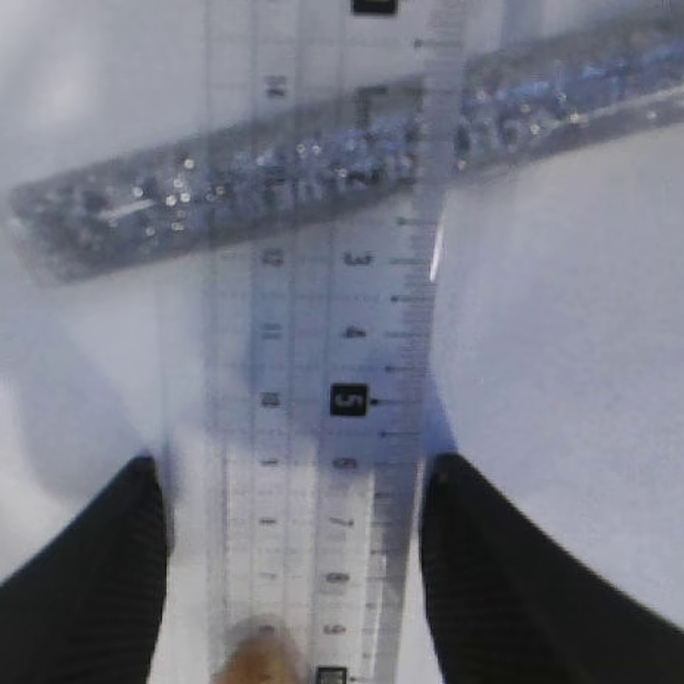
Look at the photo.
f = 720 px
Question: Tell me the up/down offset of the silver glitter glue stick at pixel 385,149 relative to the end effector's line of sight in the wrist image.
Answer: 5.5 centimetres up relative to the gripper axis.

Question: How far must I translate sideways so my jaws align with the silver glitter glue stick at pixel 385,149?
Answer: Probably 1.2 centimetres to the right.

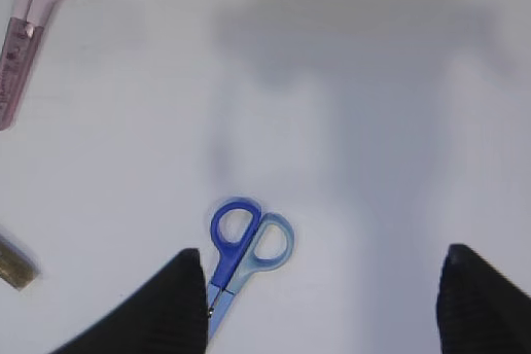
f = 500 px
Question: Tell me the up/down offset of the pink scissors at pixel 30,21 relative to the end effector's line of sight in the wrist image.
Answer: 1.9 centimetres up relative to the gripper axis.

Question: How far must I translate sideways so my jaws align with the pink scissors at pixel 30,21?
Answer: Probably 17.0 centimetres to the left.

